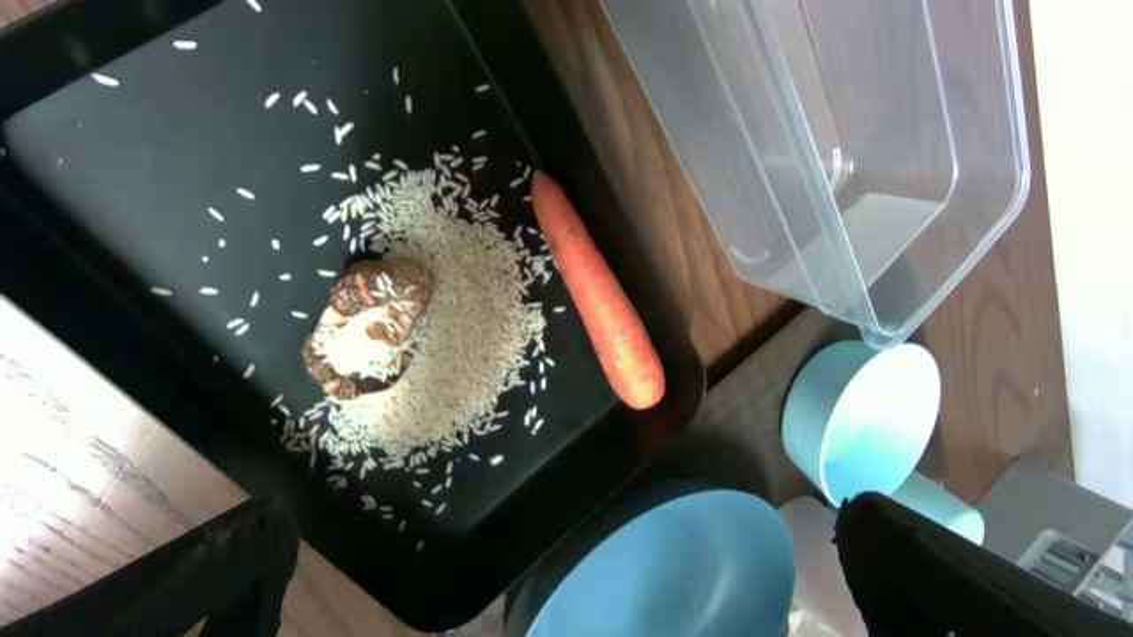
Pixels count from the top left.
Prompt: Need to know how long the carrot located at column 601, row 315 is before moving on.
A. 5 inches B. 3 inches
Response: A

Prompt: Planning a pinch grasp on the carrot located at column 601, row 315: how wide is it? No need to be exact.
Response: 1 inch

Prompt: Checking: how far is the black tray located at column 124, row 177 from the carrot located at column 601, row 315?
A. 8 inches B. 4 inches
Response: A

